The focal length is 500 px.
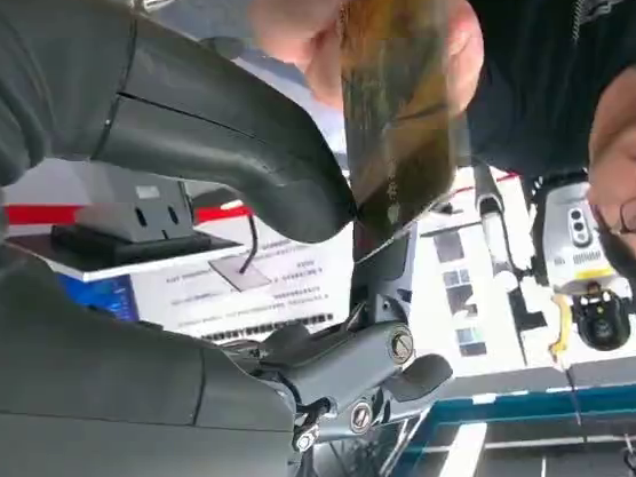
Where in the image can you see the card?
(396,90)

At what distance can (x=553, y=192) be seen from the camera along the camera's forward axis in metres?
1.696

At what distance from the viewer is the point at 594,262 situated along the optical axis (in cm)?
163.4

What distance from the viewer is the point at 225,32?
8.044 ft

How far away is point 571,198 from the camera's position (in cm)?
166.8

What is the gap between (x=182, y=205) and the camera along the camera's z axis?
1.357 m
